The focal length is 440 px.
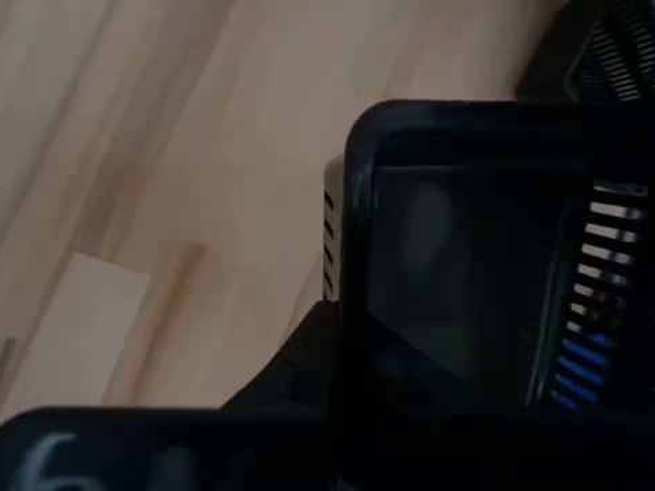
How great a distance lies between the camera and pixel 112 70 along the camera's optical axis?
0.21 m

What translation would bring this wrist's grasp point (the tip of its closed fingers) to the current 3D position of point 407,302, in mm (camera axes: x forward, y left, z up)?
(48, -24, 0)

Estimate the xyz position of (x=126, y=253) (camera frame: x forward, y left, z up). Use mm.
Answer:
(229, 107, -4)

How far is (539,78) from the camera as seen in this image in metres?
0.35

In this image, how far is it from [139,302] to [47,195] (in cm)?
7.1

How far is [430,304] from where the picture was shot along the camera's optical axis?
16.1cm

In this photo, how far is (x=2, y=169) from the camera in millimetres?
194

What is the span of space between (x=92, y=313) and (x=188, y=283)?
53mm

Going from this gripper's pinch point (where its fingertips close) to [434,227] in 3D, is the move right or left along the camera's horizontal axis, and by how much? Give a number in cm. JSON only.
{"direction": "right", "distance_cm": 3.3}

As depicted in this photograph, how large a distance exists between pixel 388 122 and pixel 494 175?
0.299ft

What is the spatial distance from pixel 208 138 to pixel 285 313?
11.9 centimetres

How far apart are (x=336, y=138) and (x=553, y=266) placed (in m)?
0.16

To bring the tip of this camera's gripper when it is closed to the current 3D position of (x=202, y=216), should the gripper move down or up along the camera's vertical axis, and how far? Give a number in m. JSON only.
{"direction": "up", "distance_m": 0.037}

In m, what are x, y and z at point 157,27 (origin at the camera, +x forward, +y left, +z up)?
(0.220, 0.087, 0.111)

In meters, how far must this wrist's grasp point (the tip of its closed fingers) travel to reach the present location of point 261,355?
0.19

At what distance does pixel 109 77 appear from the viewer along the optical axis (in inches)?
8.34

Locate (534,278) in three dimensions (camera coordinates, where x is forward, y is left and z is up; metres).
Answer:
(0.171, -0.078, -0.013)

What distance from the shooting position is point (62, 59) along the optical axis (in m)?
0.20

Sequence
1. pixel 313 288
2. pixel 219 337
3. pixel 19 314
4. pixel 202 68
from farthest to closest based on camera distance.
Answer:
pixel 313 288 > pixel 219 337 > pixel 202 68 > pixel 19 314

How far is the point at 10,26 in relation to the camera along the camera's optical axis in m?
0.19

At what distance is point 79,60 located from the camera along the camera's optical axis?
0.670ft

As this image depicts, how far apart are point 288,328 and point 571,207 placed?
0.594 feet

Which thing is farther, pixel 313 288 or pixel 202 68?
pixel 313 288

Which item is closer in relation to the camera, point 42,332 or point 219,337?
point 42,332

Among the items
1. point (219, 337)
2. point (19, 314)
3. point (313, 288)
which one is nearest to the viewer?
point (19, 314)

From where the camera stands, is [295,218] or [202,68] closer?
[202,68]

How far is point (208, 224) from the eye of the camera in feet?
0.82
